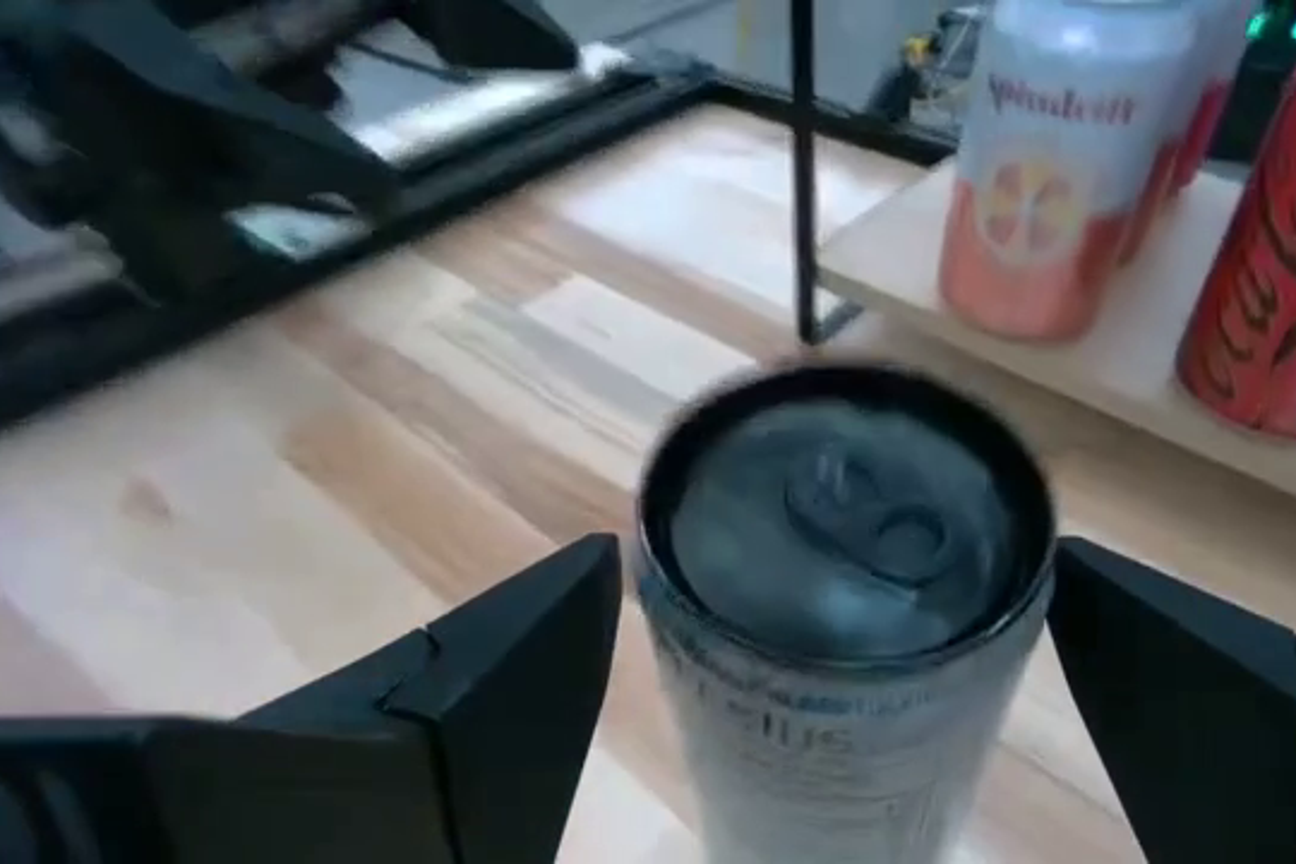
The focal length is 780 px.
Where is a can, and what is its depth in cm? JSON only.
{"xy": [843, 577], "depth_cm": 9.4}
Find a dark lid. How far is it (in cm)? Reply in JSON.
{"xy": [834, 517], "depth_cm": 9.9}
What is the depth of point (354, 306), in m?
0.413
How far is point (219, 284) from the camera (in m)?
0.395
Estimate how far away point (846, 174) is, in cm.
51.1
